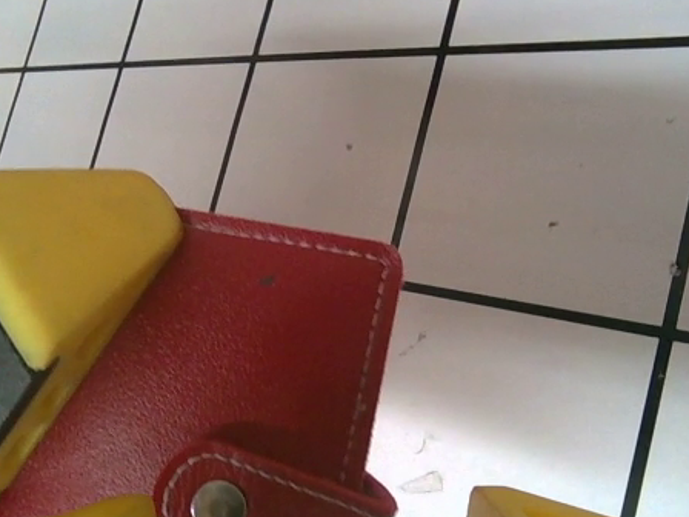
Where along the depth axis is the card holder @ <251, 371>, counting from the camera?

0.108 meters

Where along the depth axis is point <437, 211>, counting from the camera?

0.245 meters

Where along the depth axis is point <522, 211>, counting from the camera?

0.230 meters

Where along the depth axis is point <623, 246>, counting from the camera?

0.212 meters

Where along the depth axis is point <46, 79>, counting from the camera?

0.391 meters

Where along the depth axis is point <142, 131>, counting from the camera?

0.336 meters

